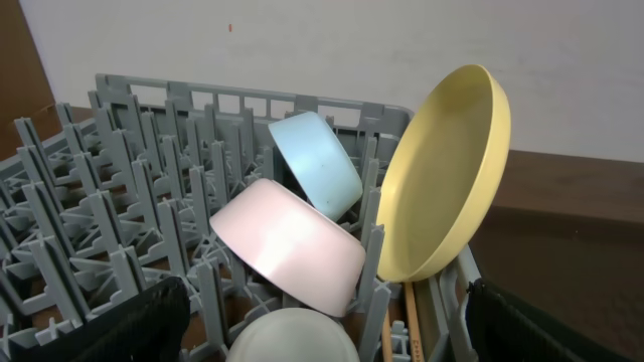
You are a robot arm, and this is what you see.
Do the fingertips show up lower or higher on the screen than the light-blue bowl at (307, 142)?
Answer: In the image, the fingertips appear lower than the light-blue bowl at (307, 142).
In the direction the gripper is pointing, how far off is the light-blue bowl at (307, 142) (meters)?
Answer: The approach depth from the fingertips to the light-blue bowl at (307, 142) is about 0.199 m.
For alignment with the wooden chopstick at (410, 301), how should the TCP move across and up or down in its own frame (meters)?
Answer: In the plane normal to the approach direction, the tool must move to align with the wooden chopstick at (410, 301) by 0.071 m to the right and 0.136 m down.
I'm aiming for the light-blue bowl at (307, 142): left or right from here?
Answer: Relative to the end effector, the light-blue bowl at (307, 142) falls on the left.
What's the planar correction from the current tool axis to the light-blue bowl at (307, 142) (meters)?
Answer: Aligning the claw with the light-blue bowl at (307, 142) in the end effector's frame takes 0.015 m to the left and 0.023 m down.
